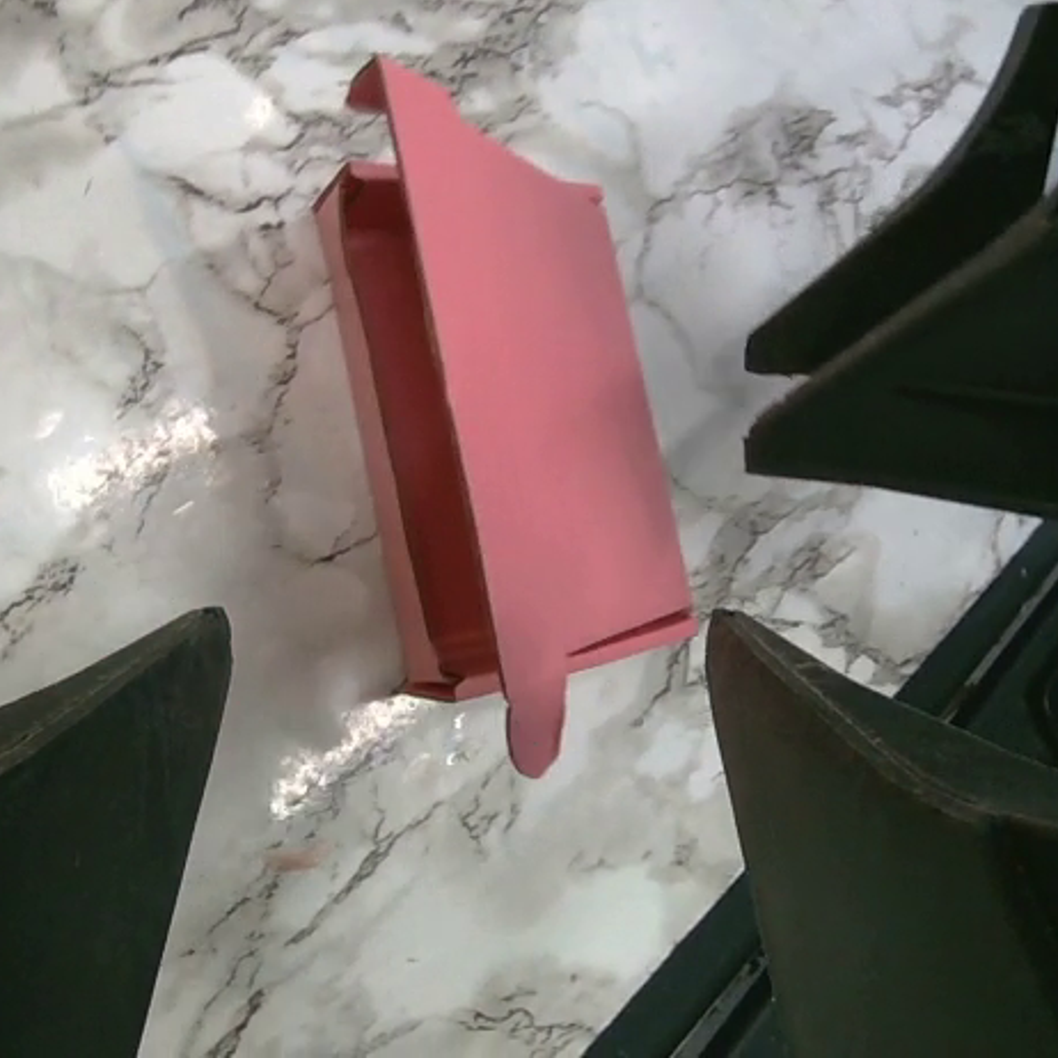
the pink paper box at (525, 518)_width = 0.08 metres.
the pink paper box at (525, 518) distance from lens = 0.18 metres.
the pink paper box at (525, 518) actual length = 0.13 metres.
